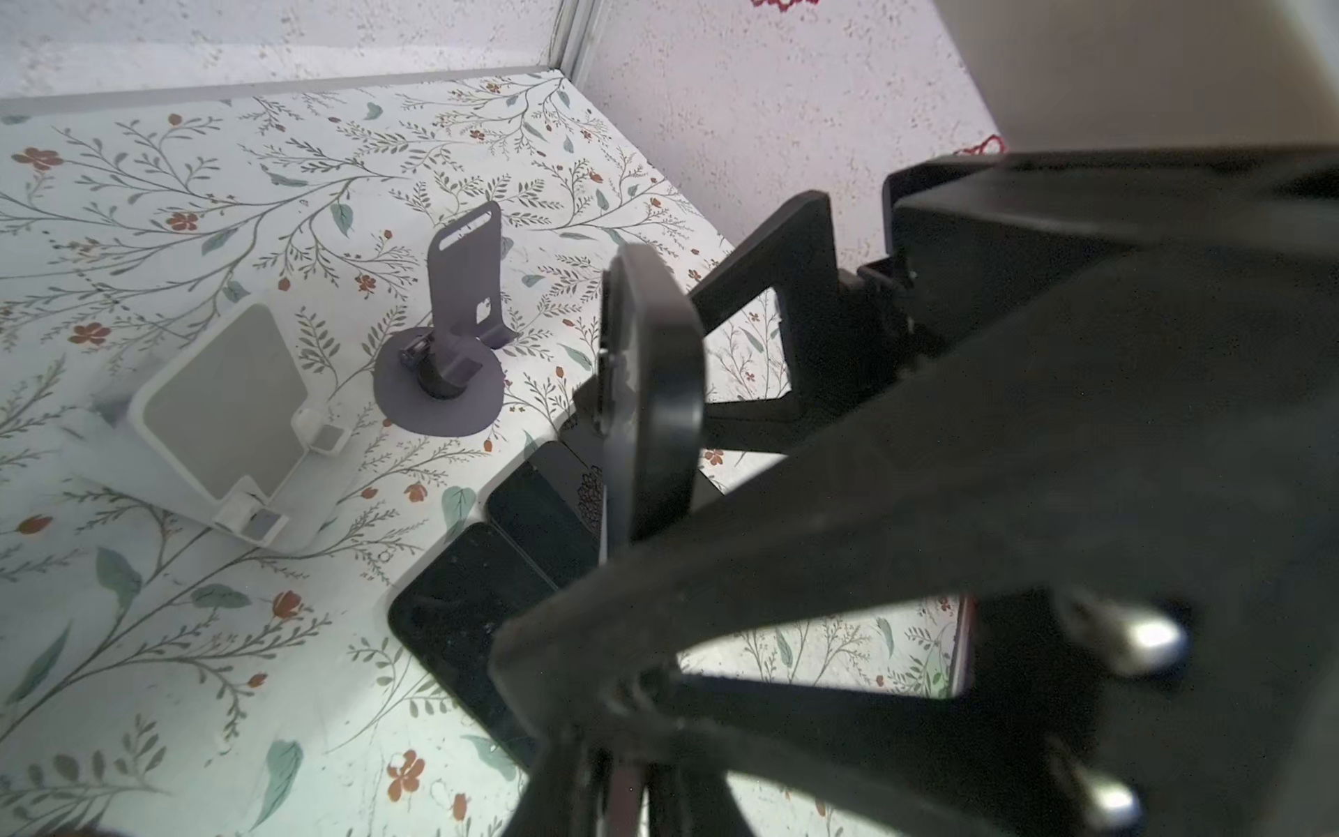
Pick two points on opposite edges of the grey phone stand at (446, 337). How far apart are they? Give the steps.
Actual size: about 13.8 cm
Edge pixels: (428, 434), (472, 210)
Size in the image = sqrt((472 - 428)^2 + (434 - 210)^2) = 228 px
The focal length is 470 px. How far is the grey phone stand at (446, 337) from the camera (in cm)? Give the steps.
Depth = focal length * actual size / size in the image = 470 * 13.8 / 228 = 28.4 cm
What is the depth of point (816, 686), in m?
0.065
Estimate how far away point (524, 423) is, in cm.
33.2
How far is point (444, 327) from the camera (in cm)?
25.1
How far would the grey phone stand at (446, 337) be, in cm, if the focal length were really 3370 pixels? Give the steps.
Depth = focal length * actual size / size in the image = 3370 * 13.8 / 228 = 204.0 cm
